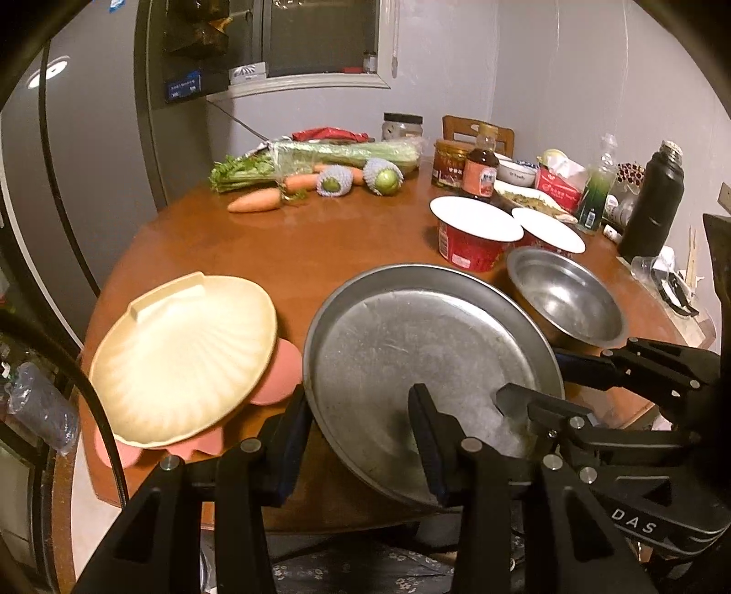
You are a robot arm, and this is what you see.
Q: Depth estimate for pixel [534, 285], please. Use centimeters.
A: 26.6 cm
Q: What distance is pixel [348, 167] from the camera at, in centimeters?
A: 45.2 cm
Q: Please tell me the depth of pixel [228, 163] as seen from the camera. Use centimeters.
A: 41.8 cm
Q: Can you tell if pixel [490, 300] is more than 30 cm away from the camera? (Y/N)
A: N
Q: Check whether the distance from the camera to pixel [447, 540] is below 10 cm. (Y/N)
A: N
